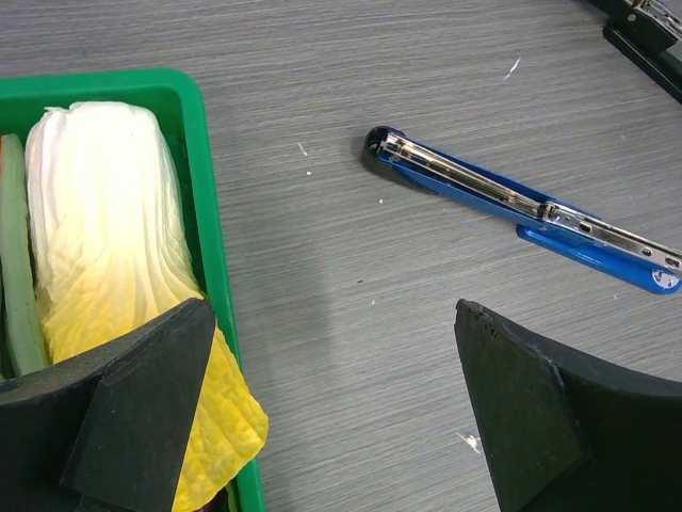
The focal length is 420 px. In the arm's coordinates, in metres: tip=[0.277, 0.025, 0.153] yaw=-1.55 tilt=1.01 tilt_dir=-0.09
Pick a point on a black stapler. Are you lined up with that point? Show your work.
Black stapler: pixel (643, 27)
Spot straight below the gripper: (299, 309)
Error right in the picture ≈ 0.277 m
Error up in the picture ≈ 0.229 m
Picture right, in the arm's axes = (cos(yaw), sin(yaw)) = (cos(-1.55), sin(-1.55)) = (0.021, -1.000)
Picture up, in the arm's axes = (-sin(yaw), cos(yaw)) = (1.000, 0.021)
Move = error right × picture right + error up × picture up = 0.277 × (0.021, -1.000) + 0.229 × (1.000, 0.021) = (0.235, -0.272) m
New position = tip + move = (0.277, 0.025) + (0.235, -0.272) = (0.512, -0.247) m
Distance to move = √(0.235² + (-0.272)²) = 0.359 m
Lined up (within 0.02 m)? 0.359 ≥ 0.02, so no
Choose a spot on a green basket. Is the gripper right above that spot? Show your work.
Green basket: pixel (164, 91)
Spot straight below the gripper: (299, 309)
Error right in the picture ≈ -0.080 m
Error up in the picture ≈ 0.116 m
Picture right, in the arm's axes = (cos(yaw), sin(yaw)) = (cos(-1.55), sin(-1.55)) = (0.021, -1.000)
Picture up, in the arm's axes = (-sin(yaw), cos(yaw)) = (1.000, 0.021)
Move = error right × picture right + error up × picture up = -0.080 × (0.021, -1.000) + 0.116 × (1.000, 0.021) = (0.114, 0.082) m
New position = tip + move = (0.277, 0.025) + (0.114, 0.082) = (0.391, 0.107) m
Distance to move = √(0.114² + 0.082²) = 0.140 m
Lined up (within 0.02 m)? 0.140 ≥ 0.02, so no
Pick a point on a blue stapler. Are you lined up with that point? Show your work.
Blue stapler: pixel (548, 223)
Spot straight below the gripper: (299, 309)
Error right in the picture ≈ 0.177 m
Error up in the picture ≈ 0.061 m
Picture right, in the arm's axes = (cos(yaw), sin(yaw)) = (cos(-1.55), sin(-1.55)) = (0.021, -1.000)
Picture up, in the arm's axes = (-sin(yaw), cos(yaw)) = (1.000, 0.021)
Move = error right × picture right + error up × picture up = 0.177 × (0.021, -1.000) + 0.061 × (1.000, 0.021) = (0.065, -0.176) m
New position = tip + move = (0.277, 0.025) + (0.065, -0.176) = (0.342, -0.151) m
Distance to move = √(0.065² + (-0.176)²) = 0.188 m
Lined up (within 0.02 m)? 0.188 ≥ 0.02, so no
